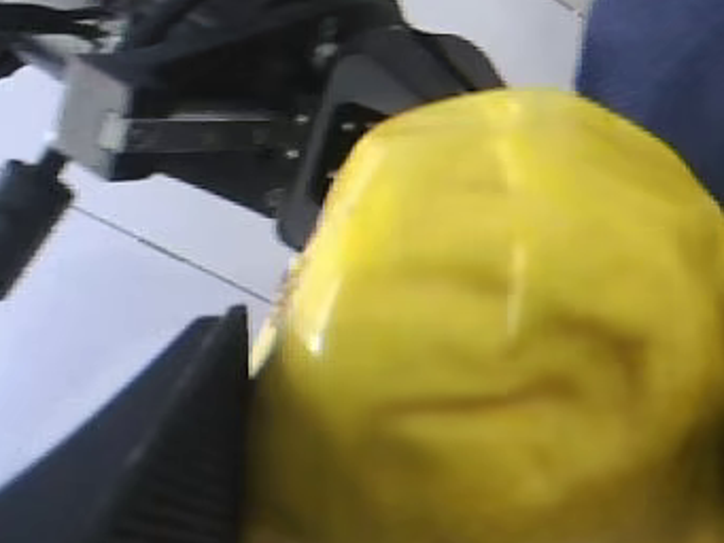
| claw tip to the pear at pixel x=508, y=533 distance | 2.3 centimetres |
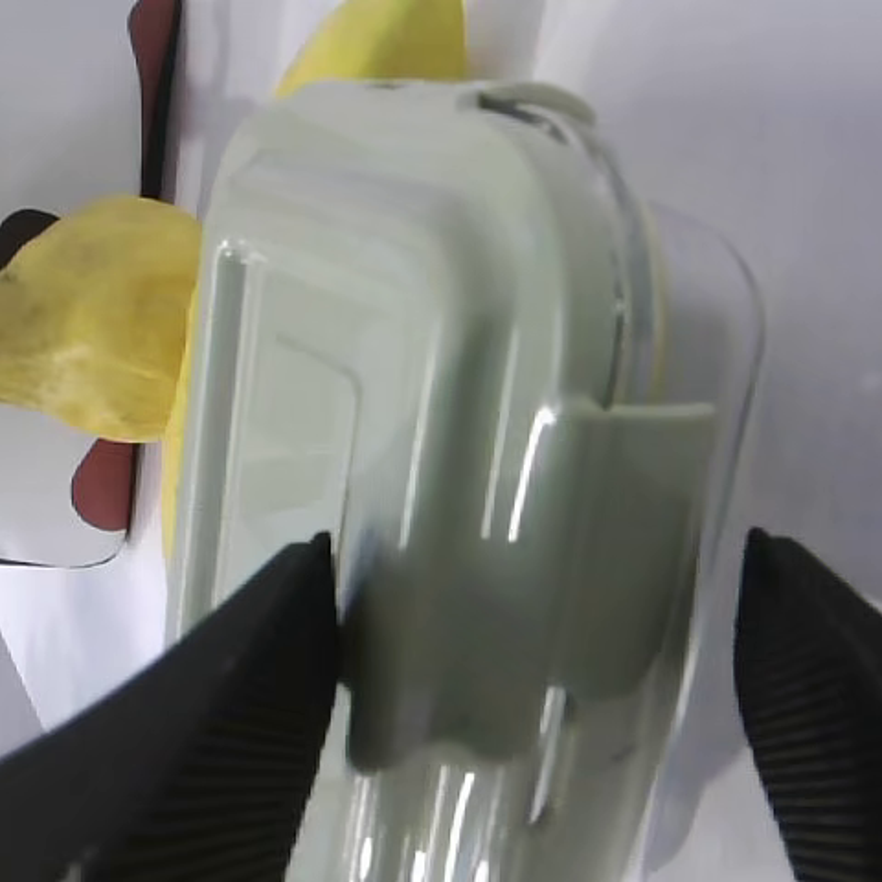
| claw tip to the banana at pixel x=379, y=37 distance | 11.7 centimetres |
